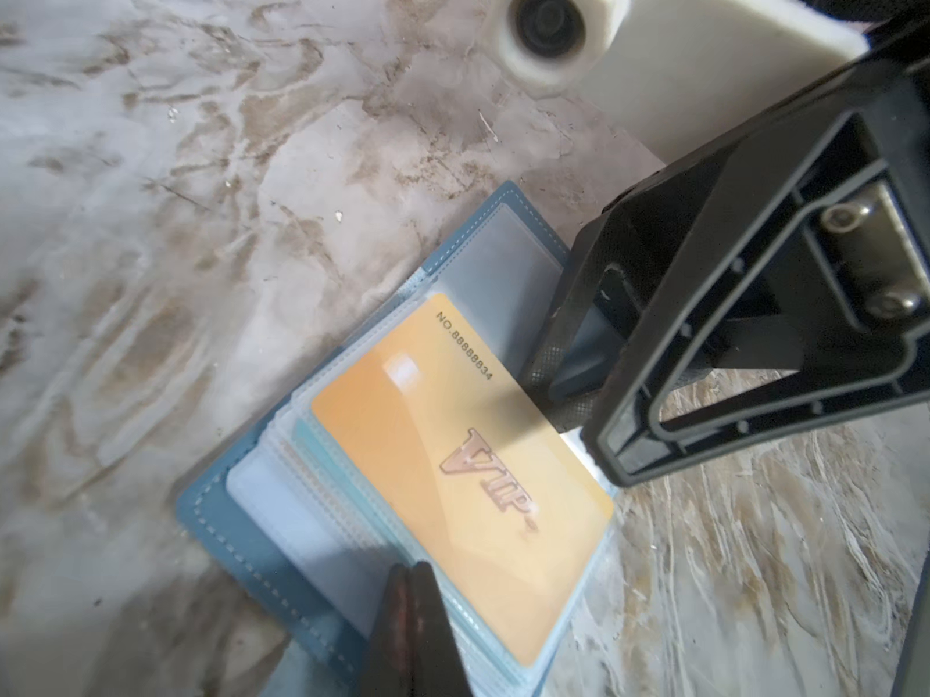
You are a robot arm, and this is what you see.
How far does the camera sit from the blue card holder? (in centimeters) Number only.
15.8
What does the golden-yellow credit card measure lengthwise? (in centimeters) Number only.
8.4
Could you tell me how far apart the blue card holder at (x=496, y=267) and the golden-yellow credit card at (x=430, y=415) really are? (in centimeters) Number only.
7.6
